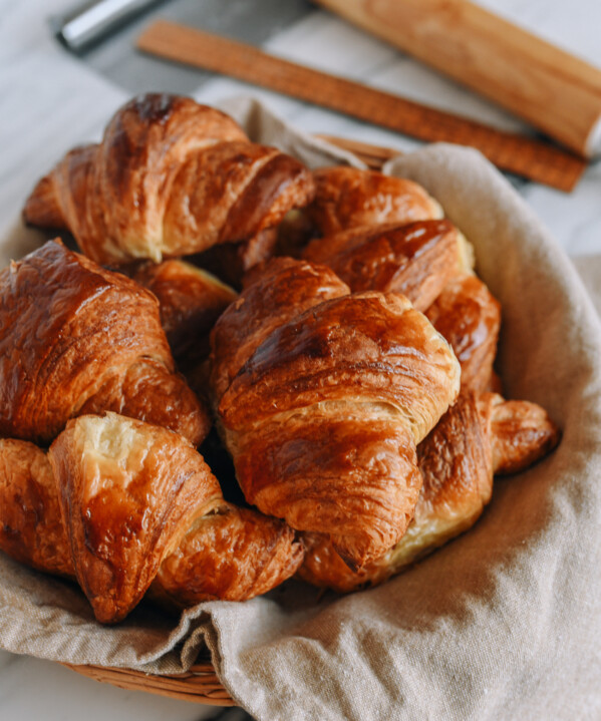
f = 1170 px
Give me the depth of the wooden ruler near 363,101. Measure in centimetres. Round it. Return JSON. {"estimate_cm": 78}
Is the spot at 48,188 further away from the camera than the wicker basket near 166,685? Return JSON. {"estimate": true}
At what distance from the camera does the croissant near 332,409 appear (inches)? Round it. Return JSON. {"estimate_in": 19}
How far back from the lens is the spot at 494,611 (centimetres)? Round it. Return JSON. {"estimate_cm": 49}
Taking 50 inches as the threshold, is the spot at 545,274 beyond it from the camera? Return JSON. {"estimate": false}
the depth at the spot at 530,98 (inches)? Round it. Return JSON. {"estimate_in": 30}
